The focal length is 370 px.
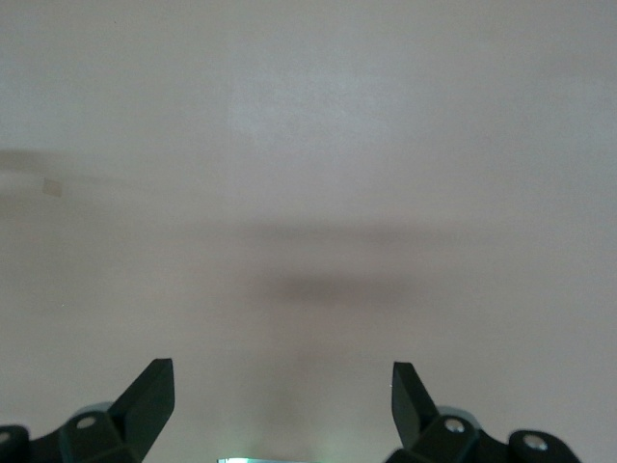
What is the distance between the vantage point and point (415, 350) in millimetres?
600

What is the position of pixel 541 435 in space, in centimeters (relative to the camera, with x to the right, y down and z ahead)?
(6.1, 5.3, 9.7)

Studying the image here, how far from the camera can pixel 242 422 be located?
2.107 ft

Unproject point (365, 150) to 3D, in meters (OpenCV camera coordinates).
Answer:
(0.079, -0.119, 0.540)

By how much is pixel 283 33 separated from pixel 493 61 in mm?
290

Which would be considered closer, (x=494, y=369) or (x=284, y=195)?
(x=284, y=195)

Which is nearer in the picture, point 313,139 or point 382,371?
point 313,139

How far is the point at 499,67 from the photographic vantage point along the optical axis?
1.668 ft

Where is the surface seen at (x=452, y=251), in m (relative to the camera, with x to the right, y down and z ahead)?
(0.214, 0.028, 0.564)

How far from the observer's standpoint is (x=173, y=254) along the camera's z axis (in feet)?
1.92

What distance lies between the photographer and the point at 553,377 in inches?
23.56

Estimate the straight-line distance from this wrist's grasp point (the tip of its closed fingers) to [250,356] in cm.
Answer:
48.2

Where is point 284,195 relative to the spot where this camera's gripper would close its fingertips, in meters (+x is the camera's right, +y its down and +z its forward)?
(-0.028, -0.116, 0.394)

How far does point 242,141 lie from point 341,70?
17.2cm

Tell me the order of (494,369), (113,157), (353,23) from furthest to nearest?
(494,369) > (113,157) > (353,23)

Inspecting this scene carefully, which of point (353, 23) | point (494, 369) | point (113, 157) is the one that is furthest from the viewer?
point (494, 369)

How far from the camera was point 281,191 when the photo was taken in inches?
21.94

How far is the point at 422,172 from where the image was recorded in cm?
54.2

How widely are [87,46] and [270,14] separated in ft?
0.88

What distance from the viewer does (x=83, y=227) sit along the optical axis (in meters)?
0.58

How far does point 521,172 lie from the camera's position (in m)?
0.54

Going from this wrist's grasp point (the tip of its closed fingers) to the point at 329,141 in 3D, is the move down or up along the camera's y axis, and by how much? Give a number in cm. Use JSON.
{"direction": "up", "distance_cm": 19.2}

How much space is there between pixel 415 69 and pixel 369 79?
6.5 cm

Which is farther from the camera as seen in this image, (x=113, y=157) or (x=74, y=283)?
(x=74, y=283)

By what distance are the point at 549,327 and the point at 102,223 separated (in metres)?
0.72

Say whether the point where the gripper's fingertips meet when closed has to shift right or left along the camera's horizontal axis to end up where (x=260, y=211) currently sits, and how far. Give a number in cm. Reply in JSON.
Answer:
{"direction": "left", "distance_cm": 6.5}

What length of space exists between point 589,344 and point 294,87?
23.78 inches
